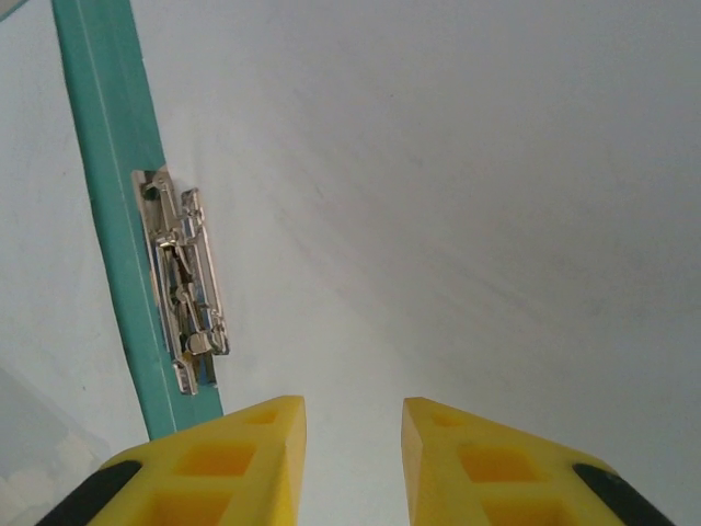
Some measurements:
Input: I need to center on the metal clip @ (186, 285). Shift left or right?
Output: left
Input: How far forward must the end effector still travel before its fingertips draw level with the metal clip @ (186, 285)? (Unit: inches)
Output: 3.6
